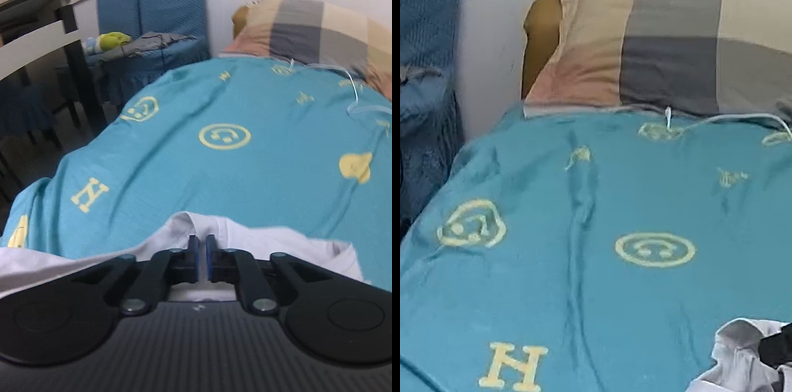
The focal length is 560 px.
What distance is the plaid pillow near (720, 42) from the camera at? Use millimetres. Roughly is fine. Leave out the unit.
Answer:
1008
Between the teal sheet near (607, 238) and the point at (593, 111), what's closest to the camera?
Answer:
teal sheet near (607, 238)
Between the point at (624, 322) and the point at (775, 159), what's closest to the camera?
Answer:
point at (624, 322)
What's the depth of the point at (452, 310) in this frame? Use millimetres. Roughly is fine. Leave out the unit.
Answer:
428
Quick one: depth of the point at (498, 242)? Use millimetres. Roughly is fine. Leave out the unit.
Answer:
527
If you measured straight from the plaid pillow near (720, 42) to the teal sheet near (607, 238) with a ruler, what would you get? Use millimetres. Roughly is fine. Leave out the unit.
Answer:
609
